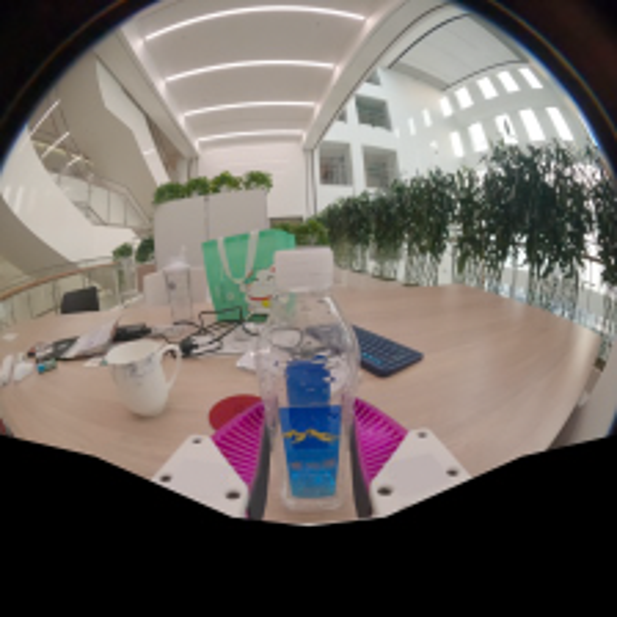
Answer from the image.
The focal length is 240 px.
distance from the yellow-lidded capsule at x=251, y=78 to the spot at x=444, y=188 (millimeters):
Yellow-lidded capsule not visible
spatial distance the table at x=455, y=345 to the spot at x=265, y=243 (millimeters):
554
